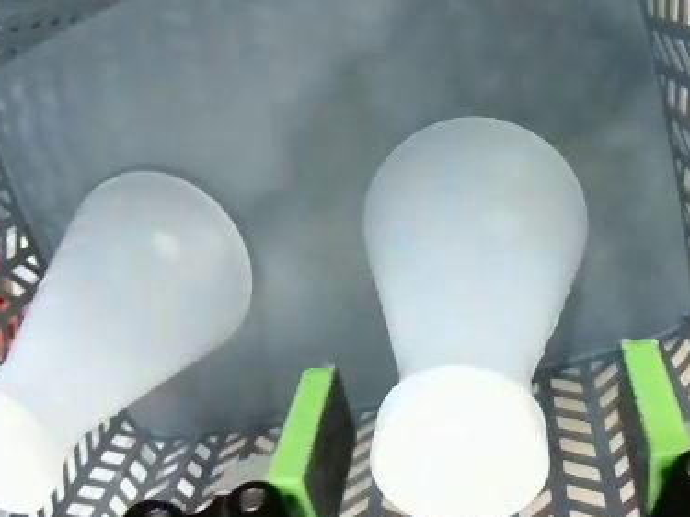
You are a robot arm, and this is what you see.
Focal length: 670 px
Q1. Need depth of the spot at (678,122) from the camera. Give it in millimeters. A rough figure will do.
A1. 211

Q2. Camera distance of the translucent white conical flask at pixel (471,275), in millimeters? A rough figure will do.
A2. 174

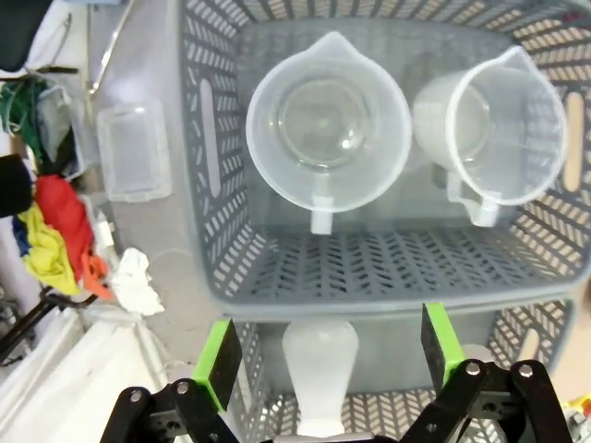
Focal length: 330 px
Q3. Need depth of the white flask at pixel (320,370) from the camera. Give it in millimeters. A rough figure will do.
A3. 291

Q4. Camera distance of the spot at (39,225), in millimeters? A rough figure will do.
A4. 1063

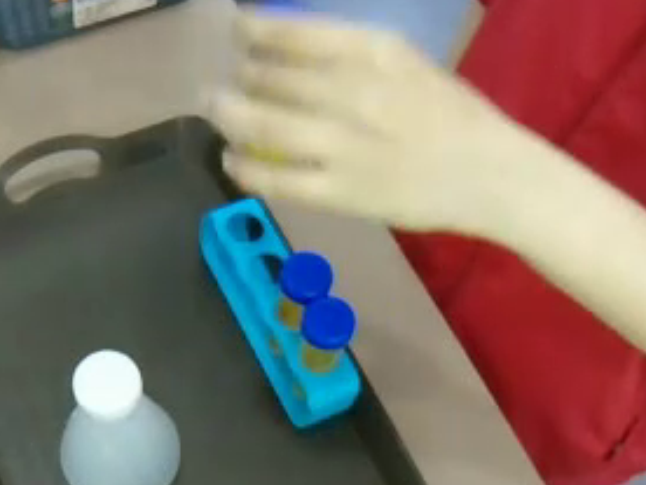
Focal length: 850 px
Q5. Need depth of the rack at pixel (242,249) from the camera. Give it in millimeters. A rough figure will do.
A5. 610

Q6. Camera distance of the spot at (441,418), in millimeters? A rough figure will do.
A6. 631

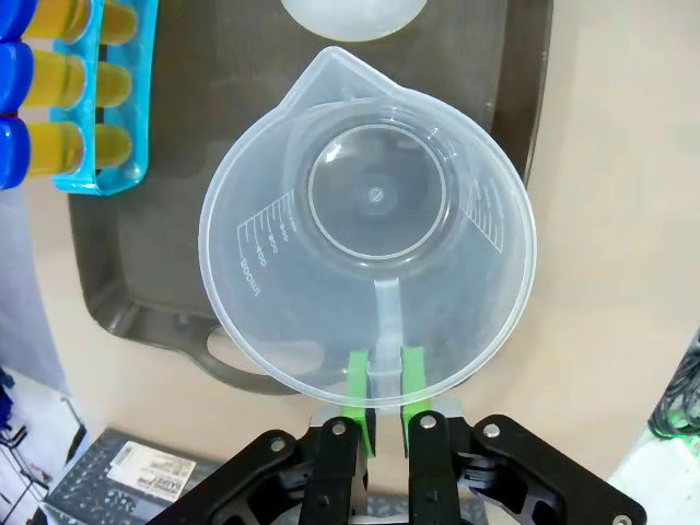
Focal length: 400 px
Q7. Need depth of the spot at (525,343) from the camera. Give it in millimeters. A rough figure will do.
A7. 269

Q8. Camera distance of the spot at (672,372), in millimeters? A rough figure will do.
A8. 271

